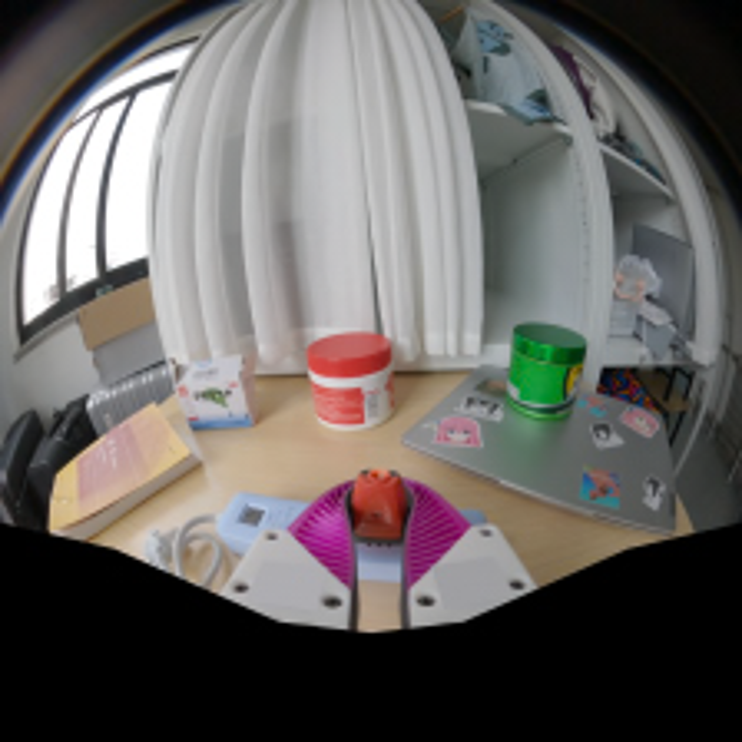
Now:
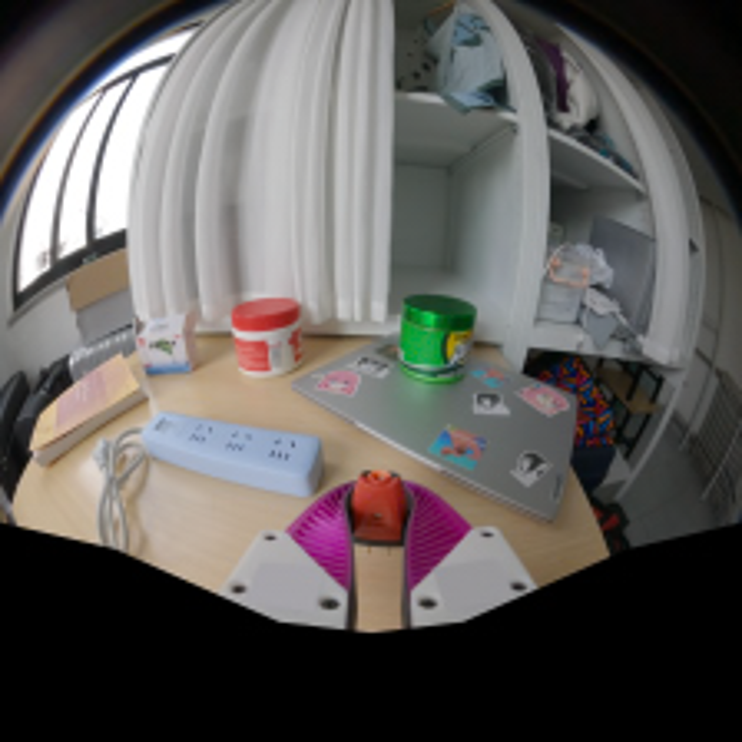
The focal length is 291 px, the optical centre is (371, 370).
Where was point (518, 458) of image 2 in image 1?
[643, 486]
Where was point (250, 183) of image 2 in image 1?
[305, 197]
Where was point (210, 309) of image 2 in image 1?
[269, 349]
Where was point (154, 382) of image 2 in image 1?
[204, 440]
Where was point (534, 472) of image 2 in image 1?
[657, 495]
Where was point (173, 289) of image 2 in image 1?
[218, 325]
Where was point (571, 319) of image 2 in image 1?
[630, 332]
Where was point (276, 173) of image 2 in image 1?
[340, 185]
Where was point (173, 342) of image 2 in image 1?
[228, 392]
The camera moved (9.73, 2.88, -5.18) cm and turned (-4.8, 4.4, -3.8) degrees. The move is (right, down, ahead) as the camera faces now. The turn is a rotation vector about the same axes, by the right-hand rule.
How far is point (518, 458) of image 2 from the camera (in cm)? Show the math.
Match in image 1: (643, 486)
Lens distortion: too large to triangulate
Depth ≈ 23.0 cm
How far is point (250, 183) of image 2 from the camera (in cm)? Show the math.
Match in image 1: (305, 197)
Lens distortion: too large to triangulate
Depth ≈ 36.5 cm
